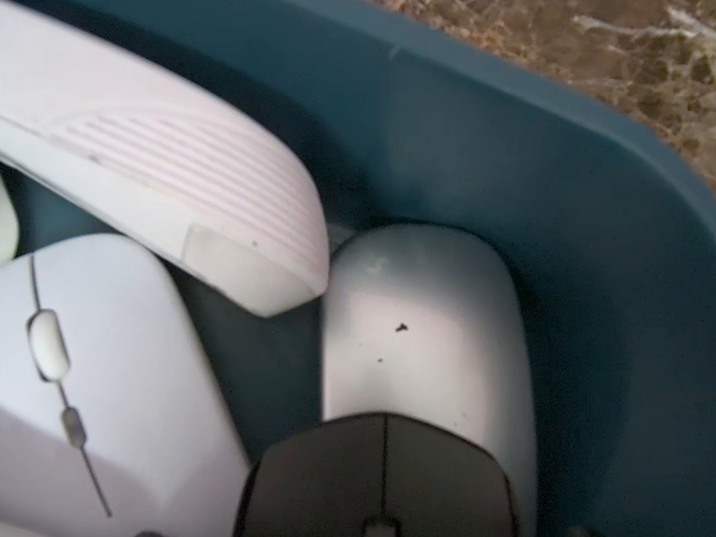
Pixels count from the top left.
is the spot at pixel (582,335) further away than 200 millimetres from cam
nope
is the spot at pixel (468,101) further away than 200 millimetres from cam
nope
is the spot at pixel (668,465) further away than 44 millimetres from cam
yep
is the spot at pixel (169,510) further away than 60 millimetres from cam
yep
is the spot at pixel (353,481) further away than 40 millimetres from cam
yep
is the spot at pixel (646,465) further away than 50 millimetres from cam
yep
